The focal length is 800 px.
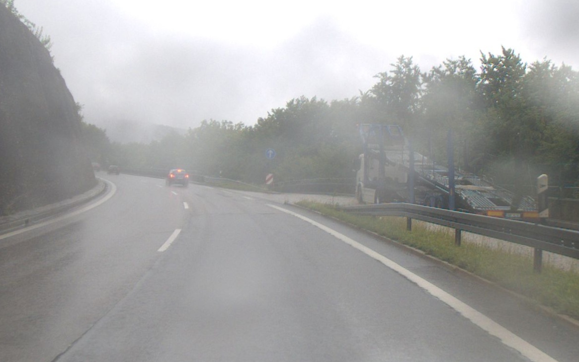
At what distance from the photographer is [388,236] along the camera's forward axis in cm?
1801

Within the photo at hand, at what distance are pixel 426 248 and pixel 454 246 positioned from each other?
0.55m

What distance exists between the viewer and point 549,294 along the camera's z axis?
29.7 ft

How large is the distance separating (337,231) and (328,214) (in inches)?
268

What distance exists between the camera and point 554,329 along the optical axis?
311 inches

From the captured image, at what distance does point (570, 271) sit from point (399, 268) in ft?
9.28

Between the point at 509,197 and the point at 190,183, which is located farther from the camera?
the point at 190,183

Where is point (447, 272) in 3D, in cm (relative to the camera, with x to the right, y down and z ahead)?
(245, 135, 1245)

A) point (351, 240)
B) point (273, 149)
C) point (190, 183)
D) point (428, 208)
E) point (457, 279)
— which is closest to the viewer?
point (457, 279)

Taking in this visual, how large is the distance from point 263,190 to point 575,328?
5205 cm

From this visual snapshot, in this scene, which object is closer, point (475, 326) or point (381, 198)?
point (475, 326)

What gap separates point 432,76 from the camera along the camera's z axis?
2950 inches

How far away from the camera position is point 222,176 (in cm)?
7510

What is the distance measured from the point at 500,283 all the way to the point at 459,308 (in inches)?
63.6

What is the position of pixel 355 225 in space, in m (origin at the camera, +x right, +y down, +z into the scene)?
(1.85, 1.19, 22.56)

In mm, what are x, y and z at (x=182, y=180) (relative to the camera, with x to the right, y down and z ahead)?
(-9483, -30, 71002)

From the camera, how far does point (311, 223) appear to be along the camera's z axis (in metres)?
24.1

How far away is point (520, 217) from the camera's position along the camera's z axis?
1043 inches

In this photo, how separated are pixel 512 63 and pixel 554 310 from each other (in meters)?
60.4

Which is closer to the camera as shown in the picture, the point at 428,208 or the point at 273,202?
the point at 428,208

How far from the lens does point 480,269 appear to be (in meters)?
11.7

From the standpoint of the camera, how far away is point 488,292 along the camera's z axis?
1049 centimetres

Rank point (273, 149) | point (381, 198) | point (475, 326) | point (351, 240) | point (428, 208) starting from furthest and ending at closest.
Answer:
point (273, 149) > point (381, 198) > point (428, 208) > point (351, 240) > point (475, 326)
